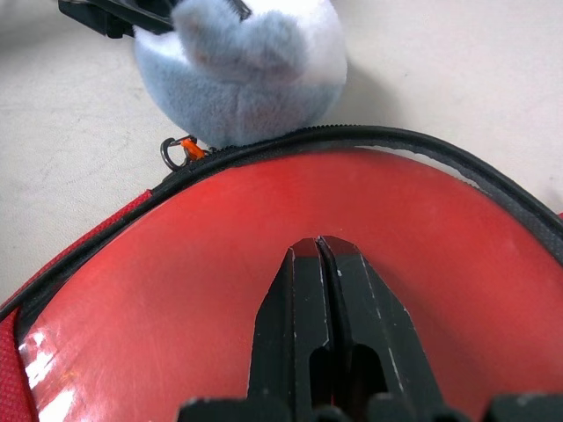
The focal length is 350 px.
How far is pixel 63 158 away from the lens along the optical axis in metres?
0.151

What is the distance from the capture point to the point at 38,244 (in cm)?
13.1

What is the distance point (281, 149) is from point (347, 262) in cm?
5.6

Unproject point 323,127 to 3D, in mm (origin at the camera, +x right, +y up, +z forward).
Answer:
(16, 30, 123)

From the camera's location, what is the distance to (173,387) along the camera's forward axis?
9.0 centimetres

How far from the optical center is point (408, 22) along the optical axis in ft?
0.611

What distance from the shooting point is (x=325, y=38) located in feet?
0.341

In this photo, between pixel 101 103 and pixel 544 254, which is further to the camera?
pixel 101 103

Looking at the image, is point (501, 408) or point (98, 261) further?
point (98, 261)

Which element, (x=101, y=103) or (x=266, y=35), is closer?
(x=266, y=35)

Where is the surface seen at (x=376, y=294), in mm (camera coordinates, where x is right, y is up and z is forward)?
(20, -17, 70)

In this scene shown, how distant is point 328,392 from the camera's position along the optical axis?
66 millimetres

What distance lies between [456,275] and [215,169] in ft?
0.274

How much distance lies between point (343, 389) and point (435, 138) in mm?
100

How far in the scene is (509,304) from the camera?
9.7 centimetres

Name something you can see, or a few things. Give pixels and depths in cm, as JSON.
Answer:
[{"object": "table tennis paddle", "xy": [220, 352], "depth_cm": 9.3}]

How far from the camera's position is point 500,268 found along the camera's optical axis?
101 millimetres

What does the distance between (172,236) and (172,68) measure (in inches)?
2.04
